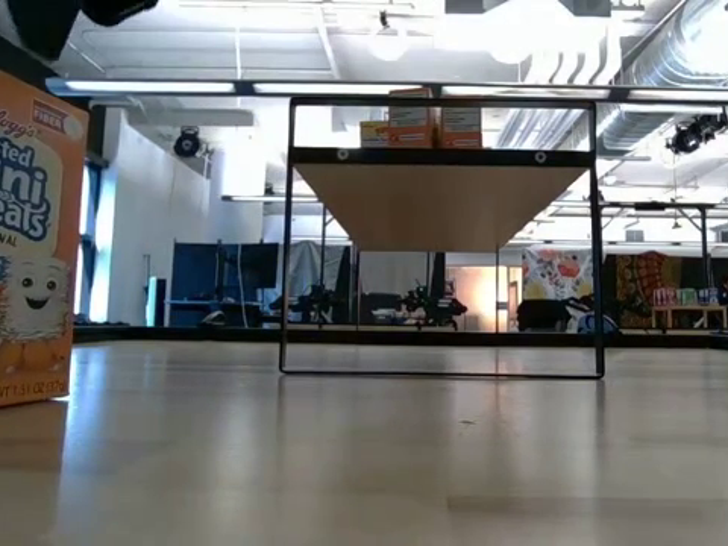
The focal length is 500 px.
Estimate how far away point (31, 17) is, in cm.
17.8
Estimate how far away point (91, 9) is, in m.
0.279
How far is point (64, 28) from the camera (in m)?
0.189
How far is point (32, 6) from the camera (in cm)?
17.8
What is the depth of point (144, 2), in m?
0.276
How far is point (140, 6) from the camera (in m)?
0.277
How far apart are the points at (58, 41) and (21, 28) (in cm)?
1.1
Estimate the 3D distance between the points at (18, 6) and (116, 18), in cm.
11.9
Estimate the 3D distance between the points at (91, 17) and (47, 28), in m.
0.120
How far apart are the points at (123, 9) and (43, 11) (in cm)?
11.7
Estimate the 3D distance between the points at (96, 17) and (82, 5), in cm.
0.8
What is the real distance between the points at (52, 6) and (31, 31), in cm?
1.4
